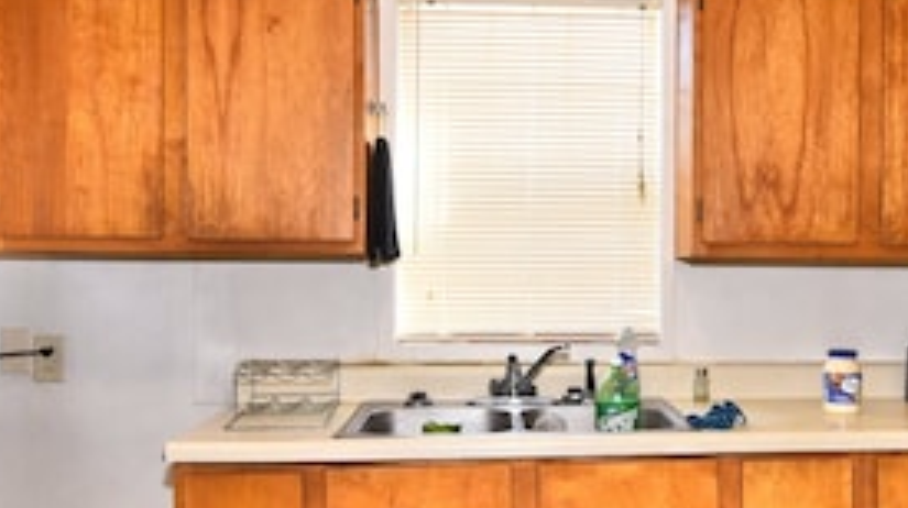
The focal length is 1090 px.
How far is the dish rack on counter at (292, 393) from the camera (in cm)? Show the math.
Edges: (233, 393), (341, 393)
True size ≈ 31.2 cm
Apparent size = 341 − 233 = 108 px
Depth = focal length × true size / apparent size = 1090 × 31.2 / 108 = 314.9 cm
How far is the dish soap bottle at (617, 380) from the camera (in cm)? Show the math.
Edges: (621, 331), (621, 432)
True size ≈ 27.9 cm
Apparent size = 432 − 331 = 101 px
Depth = focal length × true size / apparent size = 1090 × 27.9 / 101 = 301.1 cm
